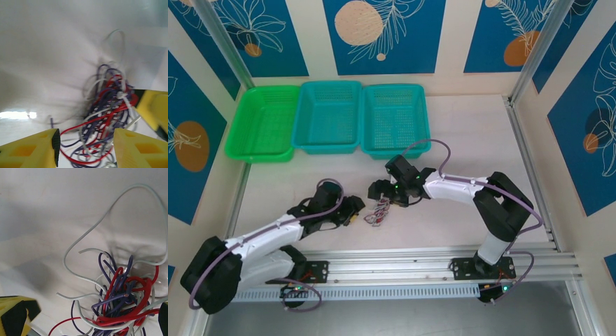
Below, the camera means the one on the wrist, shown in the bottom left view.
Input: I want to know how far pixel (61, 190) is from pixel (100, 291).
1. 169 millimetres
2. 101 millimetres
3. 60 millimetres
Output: 2
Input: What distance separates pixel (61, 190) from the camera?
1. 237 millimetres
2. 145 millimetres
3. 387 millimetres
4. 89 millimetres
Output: 2
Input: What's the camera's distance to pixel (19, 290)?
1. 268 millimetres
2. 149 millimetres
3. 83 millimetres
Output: 1
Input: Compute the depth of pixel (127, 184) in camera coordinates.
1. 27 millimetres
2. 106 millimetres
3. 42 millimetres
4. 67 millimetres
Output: 2
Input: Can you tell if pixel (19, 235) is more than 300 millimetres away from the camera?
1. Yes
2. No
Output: 2
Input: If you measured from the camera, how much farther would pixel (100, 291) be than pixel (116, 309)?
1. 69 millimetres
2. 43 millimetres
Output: 2
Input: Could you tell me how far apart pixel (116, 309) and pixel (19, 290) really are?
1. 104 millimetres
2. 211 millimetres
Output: 2
